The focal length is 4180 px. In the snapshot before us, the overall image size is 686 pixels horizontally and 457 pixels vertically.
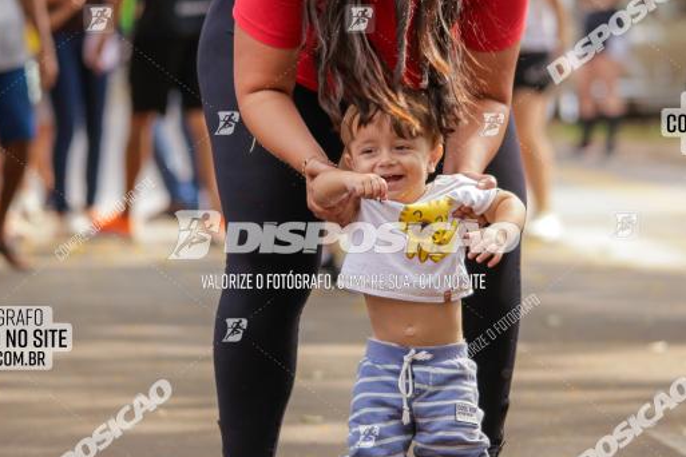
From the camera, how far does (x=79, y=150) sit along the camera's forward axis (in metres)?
41.0

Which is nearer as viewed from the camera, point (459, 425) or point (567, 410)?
point (459, 425)

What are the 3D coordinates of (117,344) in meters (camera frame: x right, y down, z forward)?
(-0.90, 0.46, 16.57)

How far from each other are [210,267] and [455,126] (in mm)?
12415

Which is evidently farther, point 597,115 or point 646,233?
point 597,115

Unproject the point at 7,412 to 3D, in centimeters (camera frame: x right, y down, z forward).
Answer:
(-110, 61, 1375)

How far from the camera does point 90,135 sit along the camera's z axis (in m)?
25.3

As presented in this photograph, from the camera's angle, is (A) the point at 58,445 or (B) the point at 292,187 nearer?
(B) the point at 292,187

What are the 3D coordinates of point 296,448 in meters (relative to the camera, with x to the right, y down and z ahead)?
(-0.14, 0.65, 12.43)

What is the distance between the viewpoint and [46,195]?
95.9ft

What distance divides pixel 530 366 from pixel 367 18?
261 inches

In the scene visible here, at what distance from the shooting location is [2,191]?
2086 cm

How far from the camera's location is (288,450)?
12354 millimetres

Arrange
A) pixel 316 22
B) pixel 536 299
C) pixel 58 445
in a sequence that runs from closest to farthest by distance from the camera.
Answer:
pixel 316 22, pixel 58 445, pixel 536 299

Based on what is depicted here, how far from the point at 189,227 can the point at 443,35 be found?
45.6ft

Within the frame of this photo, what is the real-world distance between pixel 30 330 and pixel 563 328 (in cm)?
294

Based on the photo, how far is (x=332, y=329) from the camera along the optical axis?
17306 millimetres

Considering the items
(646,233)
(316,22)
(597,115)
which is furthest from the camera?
(597,115)

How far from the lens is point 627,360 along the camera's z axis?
52.0 ft

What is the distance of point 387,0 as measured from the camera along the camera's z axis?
29.6ft

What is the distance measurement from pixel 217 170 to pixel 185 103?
14693 millimetres

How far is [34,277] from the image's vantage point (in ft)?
67.6

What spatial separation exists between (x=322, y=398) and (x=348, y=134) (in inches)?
205
